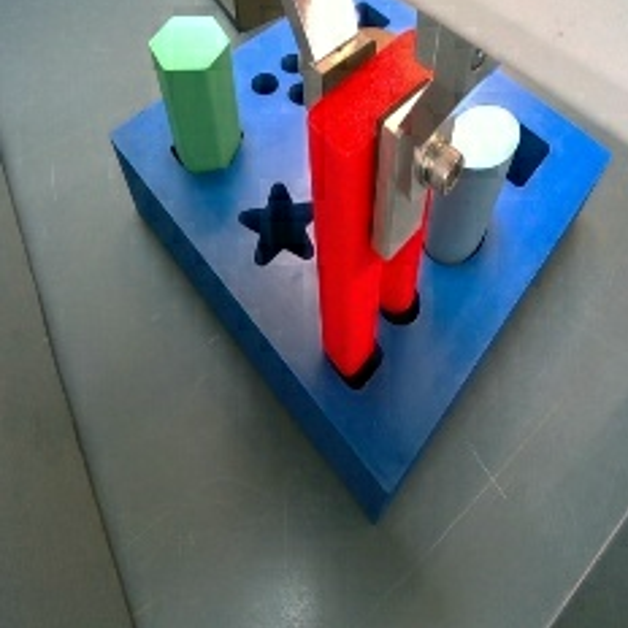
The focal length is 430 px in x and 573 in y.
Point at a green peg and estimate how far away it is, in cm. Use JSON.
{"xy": [190, 52], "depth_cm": 21.5}
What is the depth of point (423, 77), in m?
0.131
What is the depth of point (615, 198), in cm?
32.8
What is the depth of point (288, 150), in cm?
26.1
